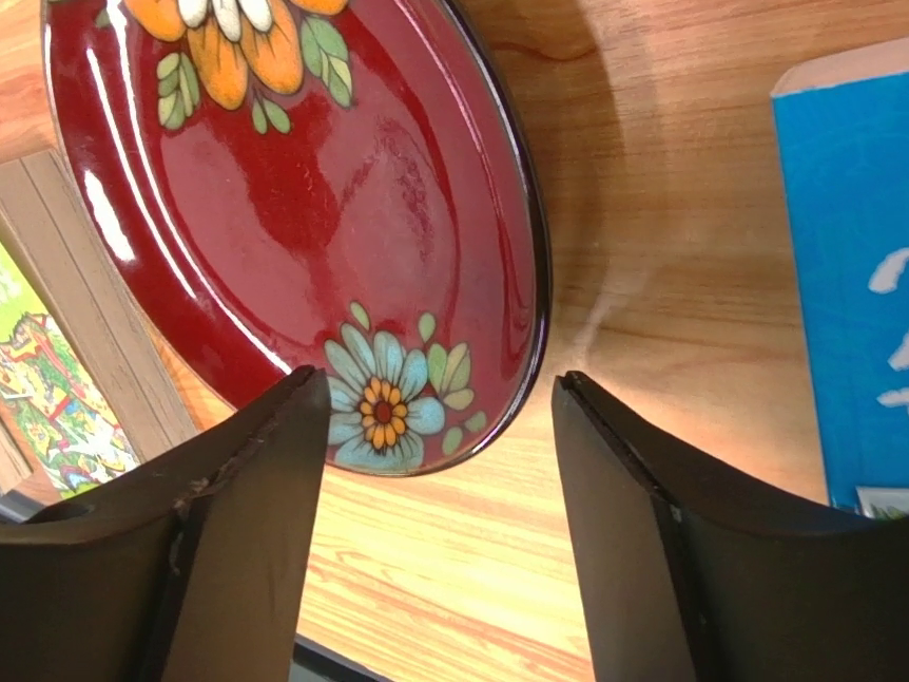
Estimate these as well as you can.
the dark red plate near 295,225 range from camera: 17.6 centimeters.
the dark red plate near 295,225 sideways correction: Left 3.6 centimeters.
